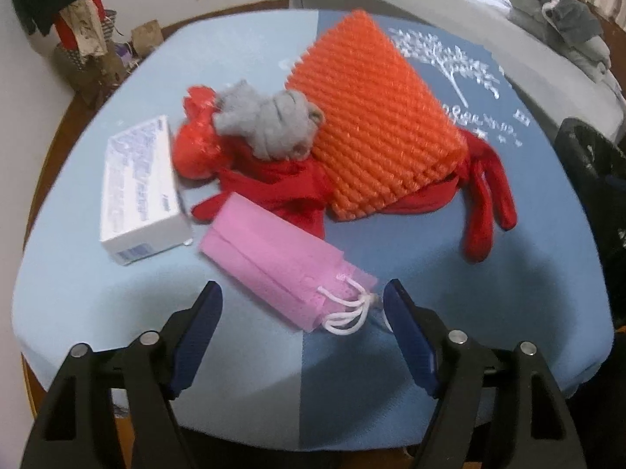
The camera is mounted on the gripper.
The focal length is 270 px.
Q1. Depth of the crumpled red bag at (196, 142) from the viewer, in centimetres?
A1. 15.9 cm

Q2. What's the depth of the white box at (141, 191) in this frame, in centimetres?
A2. 14.5 cm

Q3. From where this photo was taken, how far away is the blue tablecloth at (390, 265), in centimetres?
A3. 15.2 cm

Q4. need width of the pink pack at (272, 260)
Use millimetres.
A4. 42 mm

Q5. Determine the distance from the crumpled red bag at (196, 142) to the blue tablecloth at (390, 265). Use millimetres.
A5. 144 mm

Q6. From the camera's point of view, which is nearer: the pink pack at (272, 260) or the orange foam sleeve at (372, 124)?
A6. The pink pack

